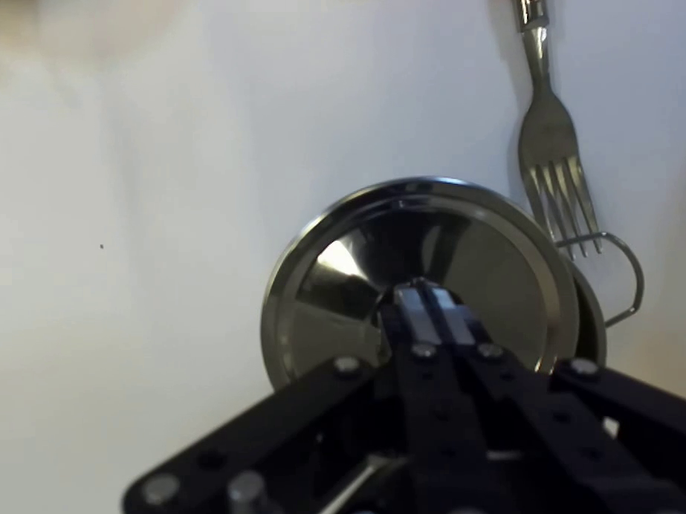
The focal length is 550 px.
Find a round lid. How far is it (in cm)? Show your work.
Location: (431, 229)
Edges: (268, 288), (567, 268)
Apparent size = sqrt((567 - 268)^2 + (288 - 268)^2) = 300 px
True size: about 9.2 cm
Depth = focal length * true size / apparent size = 550 * 9.2 / 300 = 16.9 cm
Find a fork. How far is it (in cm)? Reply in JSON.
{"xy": [550, 166], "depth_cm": 22.1}
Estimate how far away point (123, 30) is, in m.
0.216
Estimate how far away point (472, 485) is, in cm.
8.0
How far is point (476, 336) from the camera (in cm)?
14.2
